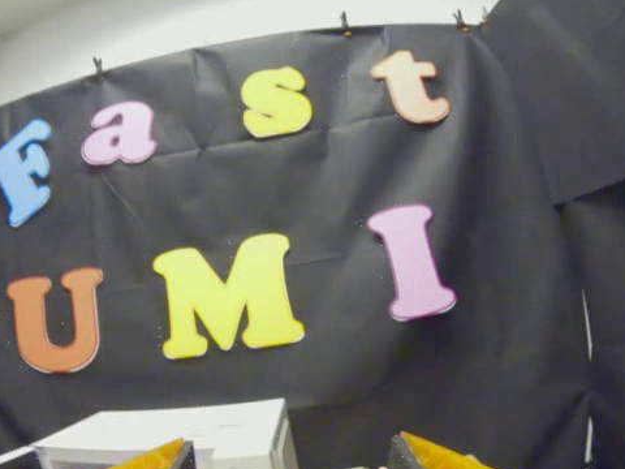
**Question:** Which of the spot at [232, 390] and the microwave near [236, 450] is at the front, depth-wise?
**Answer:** The microwave near [236, 450]

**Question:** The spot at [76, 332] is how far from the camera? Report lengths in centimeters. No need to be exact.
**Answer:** Approximately 94 centimeters

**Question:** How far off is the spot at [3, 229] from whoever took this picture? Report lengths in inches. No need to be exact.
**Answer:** Approximately 38 inches

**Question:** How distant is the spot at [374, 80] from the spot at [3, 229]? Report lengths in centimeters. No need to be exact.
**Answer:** Approximately 120 centimeters

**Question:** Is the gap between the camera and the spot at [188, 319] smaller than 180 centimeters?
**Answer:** Yes

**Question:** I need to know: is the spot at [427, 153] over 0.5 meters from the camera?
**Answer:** Yes

